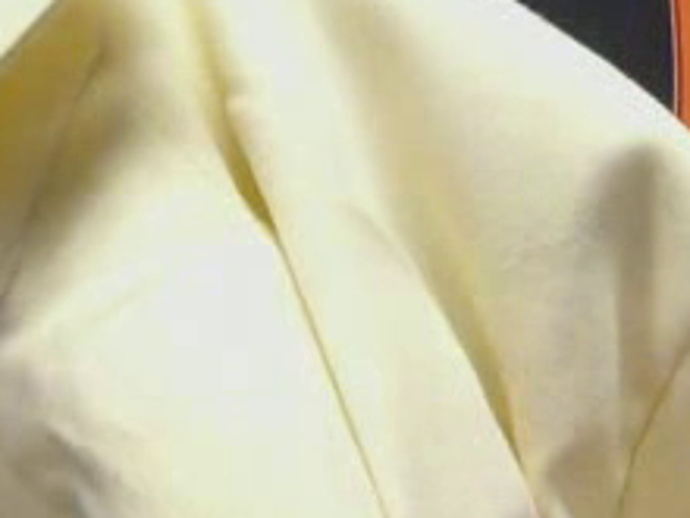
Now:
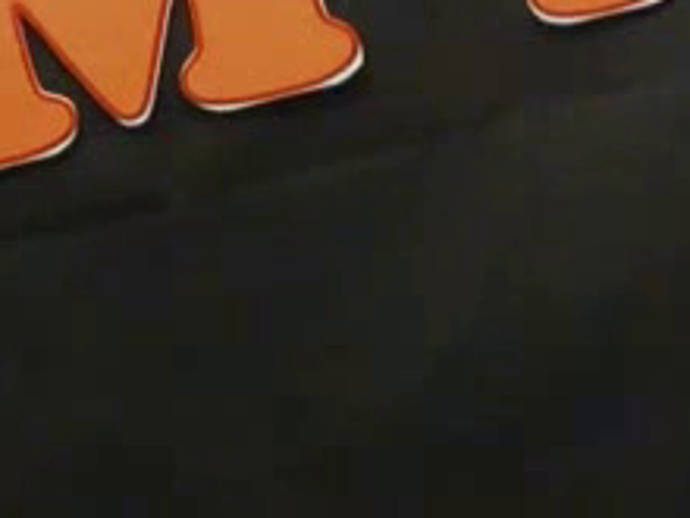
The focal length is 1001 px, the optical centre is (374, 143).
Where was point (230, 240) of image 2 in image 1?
hidden
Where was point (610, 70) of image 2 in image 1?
out of view
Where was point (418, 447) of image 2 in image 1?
out of view
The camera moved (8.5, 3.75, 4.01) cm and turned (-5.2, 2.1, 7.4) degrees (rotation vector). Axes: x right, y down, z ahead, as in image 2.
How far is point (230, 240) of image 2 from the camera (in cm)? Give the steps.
In image 1: hidden, so can't triangulate
Estimated depth ≈ 84.5 cm
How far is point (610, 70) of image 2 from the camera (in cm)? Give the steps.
In image 1: out of view, so can't triangulate
Estimated depth ≈ 87.7 cm
